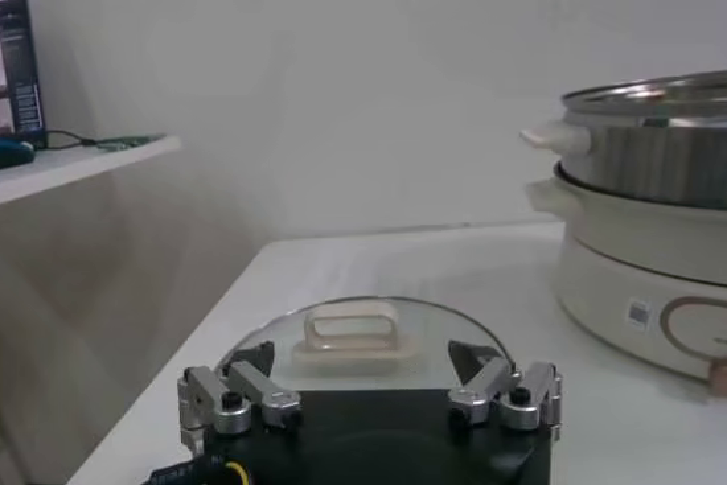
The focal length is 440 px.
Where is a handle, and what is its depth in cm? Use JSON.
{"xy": [563, 138], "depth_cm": 38.0}
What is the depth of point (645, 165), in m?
0.321
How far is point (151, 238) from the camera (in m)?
0.851
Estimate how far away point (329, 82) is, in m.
0.703
